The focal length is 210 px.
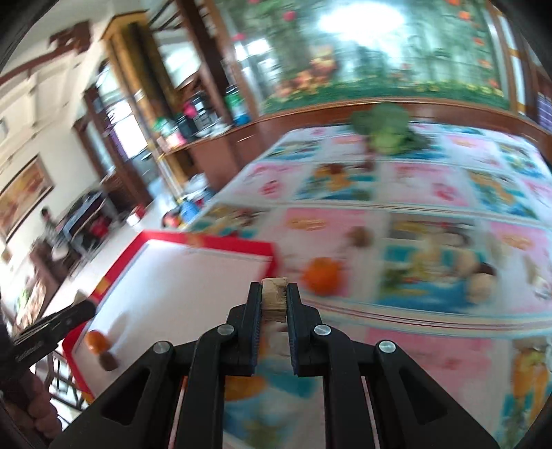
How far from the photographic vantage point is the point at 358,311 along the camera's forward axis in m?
0.161

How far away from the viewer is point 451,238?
17.0 cm

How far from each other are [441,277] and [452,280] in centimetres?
1.2

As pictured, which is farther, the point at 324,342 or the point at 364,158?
the point at 364,158

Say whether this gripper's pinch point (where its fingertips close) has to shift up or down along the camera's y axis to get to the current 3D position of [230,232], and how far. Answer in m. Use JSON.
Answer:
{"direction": "up", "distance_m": 0.038}

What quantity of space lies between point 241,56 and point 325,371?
158.0 cm

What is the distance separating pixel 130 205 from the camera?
3.170 meters

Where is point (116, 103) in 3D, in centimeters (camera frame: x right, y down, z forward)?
(-356.9, -296.8, 313.8)

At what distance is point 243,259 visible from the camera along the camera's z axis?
24.6 centimetres

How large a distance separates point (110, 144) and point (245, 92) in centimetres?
272.0

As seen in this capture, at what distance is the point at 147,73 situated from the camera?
1.311 metres

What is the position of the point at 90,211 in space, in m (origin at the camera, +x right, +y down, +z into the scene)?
(-2.869, -0.357, 2.413)

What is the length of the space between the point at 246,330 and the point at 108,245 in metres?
3.527

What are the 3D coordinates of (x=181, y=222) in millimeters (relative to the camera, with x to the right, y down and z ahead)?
(-954, -114, 2076)

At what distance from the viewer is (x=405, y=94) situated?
0.819 m

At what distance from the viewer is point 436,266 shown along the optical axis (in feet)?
0.516

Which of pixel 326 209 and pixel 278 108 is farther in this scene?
pixel 278 108

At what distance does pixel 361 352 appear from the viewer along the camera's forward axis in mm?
67

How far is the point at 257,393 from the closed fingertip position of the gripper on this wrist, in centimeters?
8.8

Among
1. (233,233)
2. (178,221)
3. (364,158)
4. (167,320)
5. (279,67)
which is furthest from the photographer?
(178,221)

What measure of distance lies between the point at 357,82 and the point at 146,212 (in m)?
3.207

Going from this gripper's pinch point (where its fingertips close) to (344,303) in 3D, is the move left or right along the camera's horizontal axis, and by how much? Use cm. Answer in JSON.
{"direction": "right", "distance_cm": 6.0}

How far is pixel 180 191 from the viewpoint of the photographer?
6.469 ft

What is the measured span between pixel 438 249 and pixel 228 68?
5.065ft

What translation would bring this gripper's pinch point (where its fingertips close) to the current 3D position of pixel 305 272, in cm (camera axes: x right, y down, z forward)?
(2.7, -0.3, 5.3)

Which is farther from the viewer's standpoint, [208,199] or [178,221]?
[178,221]

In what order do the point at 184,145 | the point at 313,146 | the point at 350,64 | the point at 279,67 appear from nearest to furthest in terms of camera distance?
the point at 313,146
the point at 350,64
the point at 279,67
the point at 184,145
